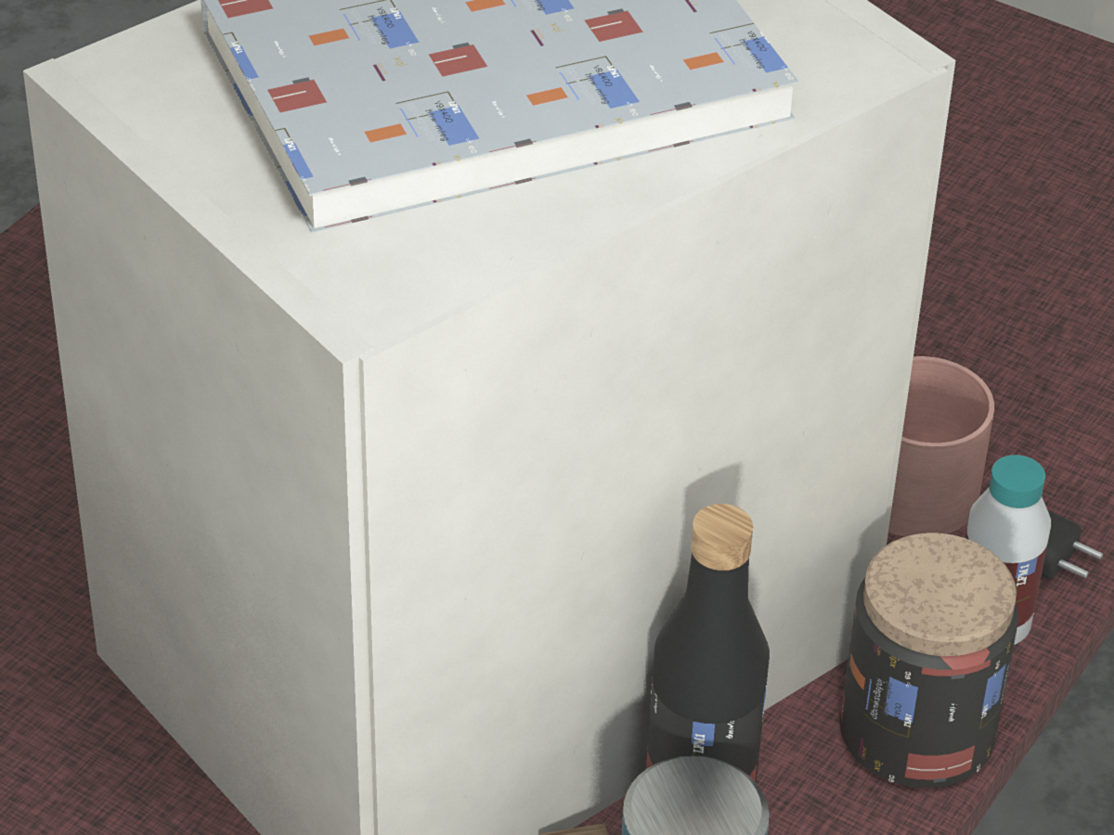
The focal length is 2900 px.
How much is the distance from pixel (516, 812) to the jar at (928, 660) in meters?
About 0.23 m.

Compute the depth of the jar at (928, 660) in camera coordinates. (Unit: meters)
It's about 1.55 m away.

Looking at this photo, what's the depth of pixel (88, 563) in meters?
Looks like 1.63 m.

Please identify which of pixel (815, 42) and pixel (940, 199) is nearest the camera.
Pixel (815, 42) is closest.

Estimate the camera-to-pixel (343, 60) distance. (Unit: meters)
That's 1.37 m.

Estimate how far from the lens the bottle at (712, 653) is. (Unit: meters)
The bottle at (712, 653) sits about 1.48 m away.

